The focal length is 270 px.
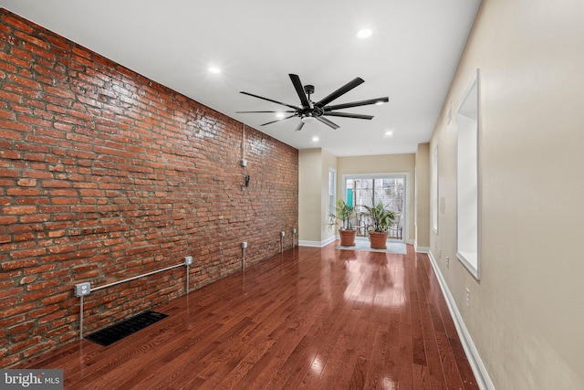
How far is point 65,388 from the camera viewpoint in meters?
1.86

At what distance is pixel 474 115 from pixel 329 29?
1.72 metres

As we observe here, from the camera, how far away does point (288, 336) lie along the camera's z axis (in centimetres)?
256

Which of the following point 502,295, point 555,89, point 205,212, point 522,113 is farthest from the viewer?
point 205,212

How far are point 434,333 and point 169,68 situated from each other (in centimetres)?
382

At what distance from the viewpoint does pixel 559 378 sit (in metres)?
1.01

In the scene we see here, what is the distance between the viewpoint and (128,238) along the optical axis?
2.92 m

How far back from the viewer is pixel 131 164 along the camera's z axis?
2979 mm

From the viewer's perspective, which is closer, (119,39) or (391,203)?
(119,39)

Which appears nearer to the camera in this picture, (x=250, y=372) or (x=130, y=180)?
(x=250, y=372)

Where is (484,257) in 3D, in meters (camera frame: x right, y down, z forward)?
(1.34, 0.43, 1.90)

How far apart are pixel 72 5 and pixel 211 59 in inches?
43.6

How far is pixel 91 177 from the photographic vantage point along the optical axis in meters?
2.60

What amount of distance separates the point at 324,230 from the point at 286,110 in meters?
4.24

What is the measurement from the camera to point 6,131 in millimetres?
2053

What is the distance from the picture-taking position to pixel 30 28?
2199 mm

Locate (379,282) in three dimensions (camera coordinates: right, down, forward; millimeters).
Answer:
(1341, 1348, 4215)

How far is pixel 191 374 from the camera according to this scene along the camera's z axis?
2.02 metres

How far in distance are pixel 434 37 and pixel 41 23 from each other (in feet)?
10.8

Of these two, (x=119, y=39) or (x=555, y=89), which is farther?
(x=119, y=39)

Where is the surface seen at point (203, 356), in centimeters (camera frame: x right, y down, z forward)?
(-72, 132, 224)

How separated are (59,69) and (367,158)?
7414 millimetres

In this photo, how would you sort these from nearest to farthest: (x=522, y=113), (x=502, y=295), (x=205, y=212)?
(x=522, y=113) → (x=502, y=295) → (x=205, y=212)
